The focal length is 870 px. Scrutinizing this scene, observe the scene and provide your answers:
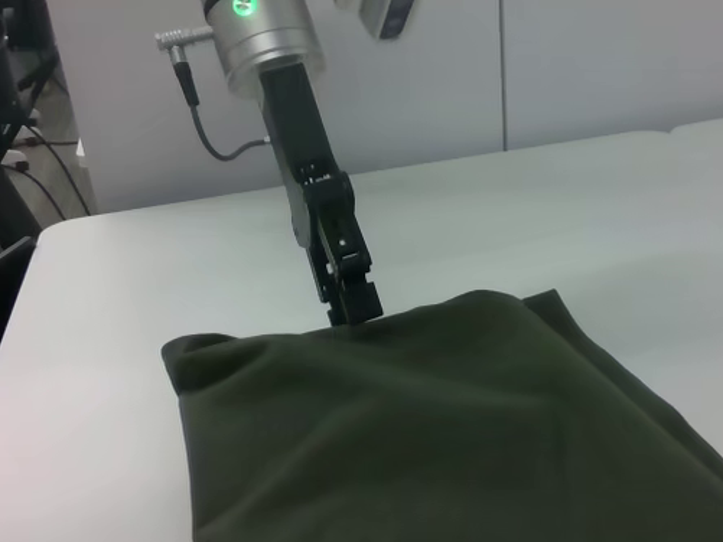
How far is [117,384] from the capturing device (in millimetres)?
524

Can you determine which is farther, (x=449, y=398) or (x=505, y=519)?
(x=449, y=398)

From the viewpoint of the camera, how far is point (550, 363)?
473 mm

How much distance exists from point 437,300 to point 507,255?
84 mm

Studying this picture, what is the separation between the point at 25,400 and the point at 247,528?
0.20 m

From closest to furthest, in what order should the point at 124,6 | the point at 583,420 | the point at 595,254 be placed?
the point at 583,420, the point at 595,254, the point at 124,6

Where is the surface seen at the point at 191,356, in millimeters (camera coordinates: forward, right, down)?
(509, -97, 49)

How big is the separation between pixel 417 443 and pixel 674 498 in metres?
0.12

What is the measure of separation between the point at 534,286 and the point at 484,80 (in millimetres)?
340

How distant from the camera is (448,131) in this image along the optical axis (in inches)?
34.32

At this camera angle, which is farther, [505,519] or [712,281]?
[712,281]

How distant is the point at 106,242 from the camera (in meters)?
0.74

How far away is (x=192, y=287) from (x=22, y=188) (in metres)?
1.38

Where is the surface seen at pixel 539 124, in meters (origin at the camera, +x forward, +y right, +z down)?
(0.883, 0.181, -0.150)

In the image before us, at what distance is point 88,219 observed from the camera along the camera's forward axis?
31.80 inches

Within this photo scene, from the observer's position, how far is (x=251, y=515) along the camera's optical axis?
0.39 metres

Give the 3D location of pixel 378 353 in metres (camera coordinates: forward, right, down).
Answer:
(0.497, 0.010, 0.047)

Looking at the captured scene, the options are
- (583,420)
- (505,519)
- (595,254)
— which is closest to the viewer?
(505,519)

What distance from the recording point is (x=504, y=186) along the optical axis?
0.77m

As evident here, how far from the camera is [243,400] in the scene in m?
0.47

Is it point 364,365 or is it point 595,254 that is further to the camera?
point 595,254

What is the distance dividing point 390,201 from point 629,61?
12.07 inches

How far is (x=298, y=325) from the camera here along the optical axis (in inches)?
22.25
